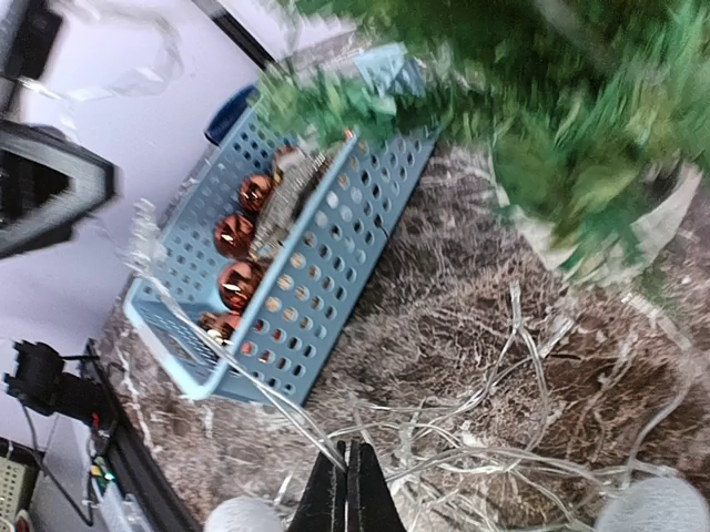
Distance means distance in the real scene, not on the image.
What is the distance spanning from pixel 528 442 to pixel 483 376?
1.83 inches

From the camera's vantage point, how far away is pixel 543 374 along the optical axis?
0.580ft

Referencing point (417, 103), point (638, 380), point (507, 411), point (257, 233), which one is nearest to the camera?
point (417, 103)

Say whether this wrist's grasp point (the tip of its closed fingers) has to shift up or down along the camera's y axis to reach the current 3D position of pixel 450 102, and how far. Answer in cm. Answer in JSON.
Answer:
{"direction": "up", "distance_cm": 10.7}

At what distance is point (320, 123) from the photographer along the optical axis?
0.109 metres

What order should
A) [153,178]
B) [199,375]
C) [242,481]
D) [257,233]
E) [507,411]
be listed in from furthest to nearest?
[153,178], [257,233], [242,481], [199,375], [507,411]

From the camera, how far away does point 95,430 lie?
16.27 inches

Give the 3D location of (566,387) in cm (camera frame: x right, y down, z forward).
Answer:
(11.3, 6.2, 16.5)

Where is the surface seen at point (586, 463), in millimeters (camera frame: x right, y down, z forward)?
(116, 95, 140)

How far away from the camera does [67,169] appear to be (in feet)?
0.408

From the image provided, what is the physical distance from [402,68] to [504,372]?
0.222 meters

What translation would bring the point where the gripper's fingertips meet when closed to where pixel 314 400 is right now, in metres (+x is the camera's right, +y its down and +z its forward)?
(-0.022, 0.042, 0.161)

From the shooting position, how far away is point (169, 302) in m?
0.360

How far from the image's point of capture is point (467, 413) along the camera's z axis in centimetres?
19.1

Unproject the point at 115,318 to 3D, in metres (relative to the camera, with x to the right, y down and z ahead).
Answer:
(-0.393, 0.089, 0.568)

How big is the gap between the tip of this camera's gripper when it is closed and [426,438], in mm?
122

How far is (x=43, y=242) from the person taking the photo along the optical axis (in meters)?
0.149

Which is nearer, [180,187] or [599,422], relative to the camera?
[599,422]

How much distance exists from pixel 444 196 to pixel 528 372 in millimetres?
147

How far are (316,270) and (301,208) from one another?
0.070m

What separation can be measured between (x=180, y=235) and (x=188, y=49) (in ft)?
1.855

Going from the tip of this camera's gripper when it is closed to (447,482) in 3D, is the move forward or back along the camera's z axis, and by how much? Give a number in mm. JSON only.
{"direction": "forward", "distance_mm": 83}

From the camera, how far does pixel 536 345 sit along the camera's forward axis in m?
0.186

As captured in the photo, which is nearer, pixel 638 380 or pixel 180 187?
pixel 638 380

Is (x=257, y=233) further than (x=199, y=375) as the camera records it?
Yes

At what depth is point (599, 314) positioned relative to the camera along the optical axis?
17.2 centimetres

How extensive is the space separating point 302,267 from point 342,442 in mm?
113
